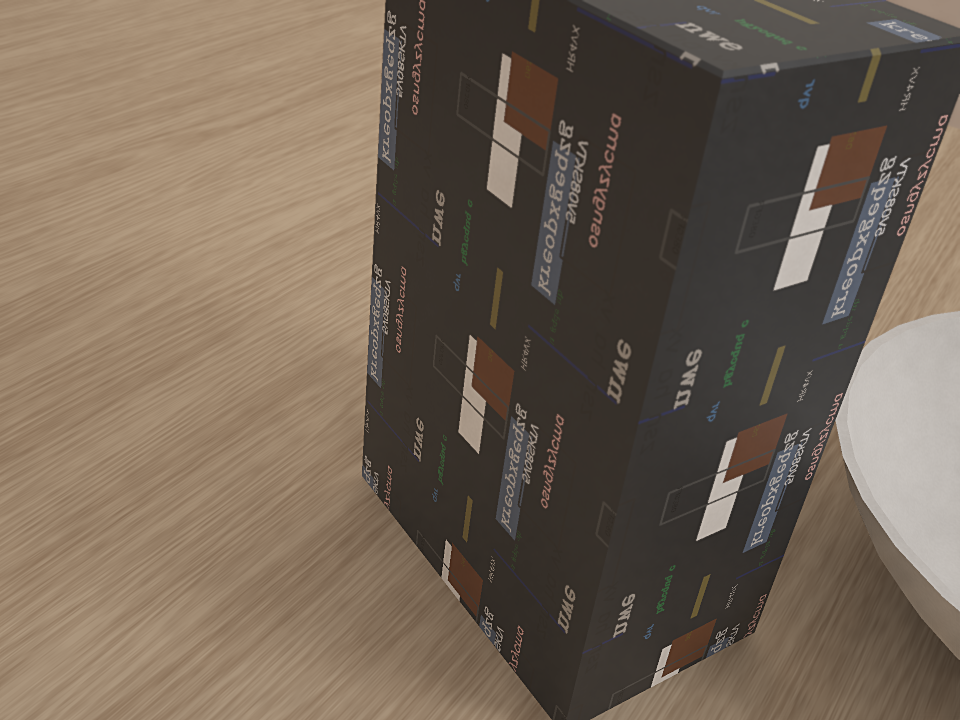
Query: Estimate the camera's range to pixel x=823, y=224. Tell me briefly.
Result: Around 183 mm.
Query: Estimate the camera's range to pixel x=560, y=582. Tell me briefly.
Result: Around 220 mm.
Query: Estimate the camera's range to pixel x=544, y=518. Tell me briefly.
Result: Around 219 mm.
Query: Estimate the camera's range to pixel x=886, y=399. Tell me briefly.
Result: Around 302 mm.
